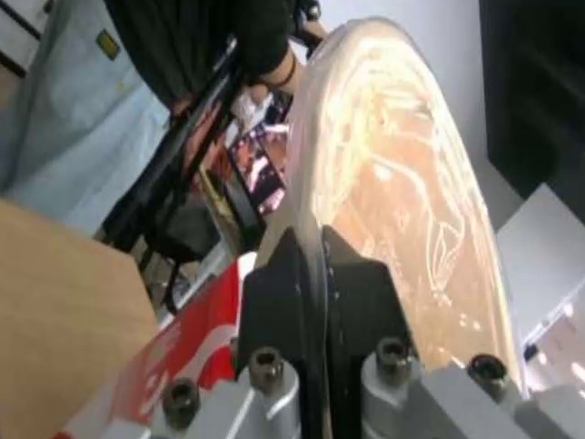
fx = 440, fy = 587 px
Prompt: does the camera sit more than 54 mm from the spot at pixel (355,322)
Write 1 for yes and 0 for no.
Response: 1

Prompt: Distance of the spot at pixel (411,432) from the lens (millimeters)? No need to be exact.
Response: Approx. 89 mm

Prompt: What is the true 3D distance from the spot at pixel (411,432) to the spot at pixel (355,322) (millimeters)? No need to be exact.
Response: Approx. 25 mm

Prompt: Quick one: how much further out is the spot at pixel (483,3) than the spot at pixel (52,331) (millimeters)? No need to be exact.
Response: Approx. 3178 mm

